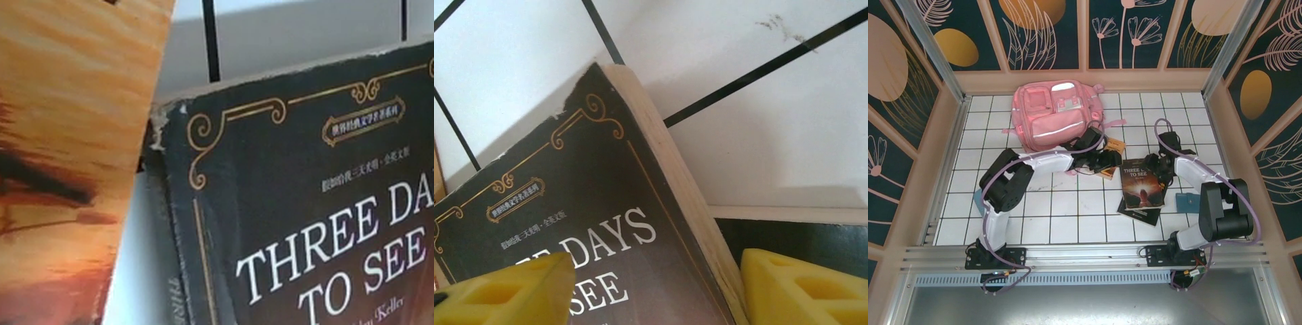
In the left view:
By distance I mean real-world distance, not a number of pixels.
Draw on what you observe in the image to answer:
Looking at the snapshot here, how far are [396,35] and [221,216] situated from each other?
12.6cm

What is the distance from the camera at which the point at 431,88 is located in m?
0.180

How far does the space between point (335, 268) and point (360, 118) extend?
43mm

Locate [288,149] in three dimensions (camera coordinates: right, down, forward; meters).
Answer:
(0.018, -0.003, 0.141)

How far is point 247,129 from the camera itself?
0.430ft

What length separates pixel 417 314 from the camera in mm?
194

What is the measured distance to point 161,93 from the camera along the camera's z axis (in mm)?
146

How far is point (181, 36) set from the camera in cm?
14.9

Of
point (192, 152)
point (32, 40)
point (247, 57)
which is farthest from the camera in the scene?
point (247, 57)

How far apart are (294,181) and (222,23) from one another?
0.049 meters

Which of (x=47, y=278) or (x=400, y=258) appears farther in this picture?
(x=400, y=258)

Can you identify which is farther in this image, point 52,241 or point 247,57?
point 247,57

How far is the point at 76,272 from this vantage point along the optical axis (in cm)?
10.4

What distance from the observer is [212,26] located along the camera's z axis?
15.5 centimetres

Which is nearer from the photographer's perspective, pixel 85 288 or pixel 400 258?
pixel 85 288

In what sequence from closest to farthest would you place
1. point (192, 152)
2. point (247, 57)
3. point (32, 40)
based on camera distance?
point (32, 40), point (192, 152), point (247, 57)

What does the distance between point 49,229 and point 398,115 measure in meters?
0.113

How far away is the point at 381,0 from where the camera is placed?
208 millimetres

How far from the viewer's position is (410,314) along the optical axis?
0.191 metres

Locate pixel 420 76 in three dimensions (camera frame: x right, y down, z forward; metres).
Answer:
(0.063, -0.027, 0.175)

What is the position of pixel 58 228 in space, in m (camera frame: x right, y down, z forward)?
(-0.028, 0.012, 0.100)

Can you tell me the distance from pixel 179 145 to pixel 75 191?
0.026 meters

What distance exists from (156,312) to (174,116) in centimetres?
6.1
